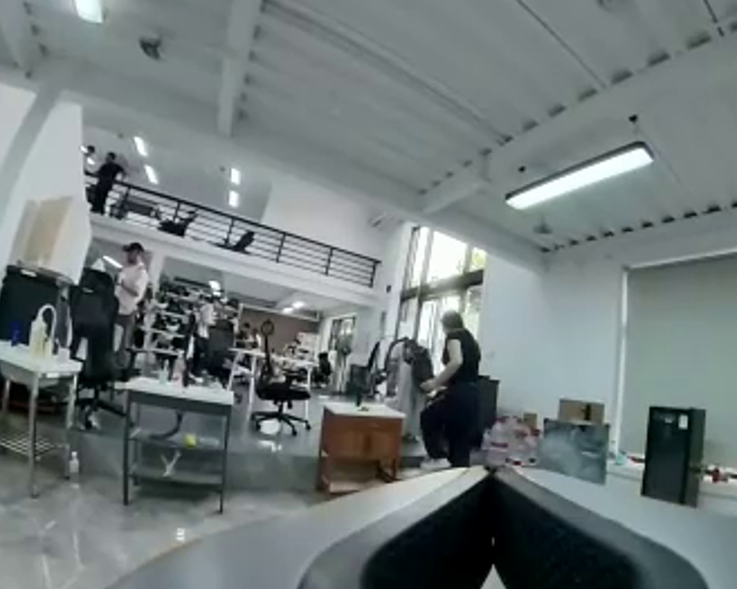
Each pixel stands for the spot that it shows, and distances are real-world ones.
As the crow flies, the point at (560, 250) to the point at (513, 313) is 4 ft.
From the viewpoint of this photo, the point at (342, 230) is 23 ft away.
Looking through the camera, the point at (313, 39) is about 6 ft away.
The point at (515, 232) appears at a camera distance of 13 ft.
Of the point at (592, 149) and the point at (219, 282), the more remote from the camera is the point at (219, 282).
